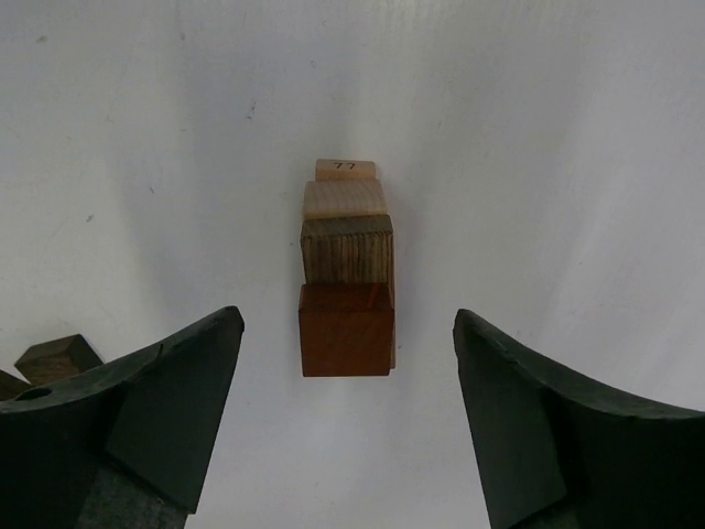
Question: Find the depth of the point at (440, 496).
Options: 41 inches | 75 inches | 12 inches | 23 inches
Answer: 12 inches

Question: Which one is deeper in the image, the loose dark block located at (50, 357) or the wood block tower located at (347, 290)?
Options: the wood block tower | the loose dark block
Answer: the loose dark block

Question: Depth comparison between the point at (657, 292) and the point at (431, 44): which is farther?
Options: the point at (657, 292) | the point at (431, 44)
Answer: the point at (657, 292)

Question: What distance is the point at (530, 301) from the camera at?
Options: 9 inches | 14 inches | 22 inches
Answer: 9 inches

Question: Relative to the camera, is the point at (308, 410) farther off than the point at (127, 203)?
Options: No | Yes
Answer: Yes

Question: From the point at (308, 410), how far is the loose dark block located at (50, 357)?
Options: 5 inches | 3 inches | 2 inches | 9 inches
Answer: 5 inches

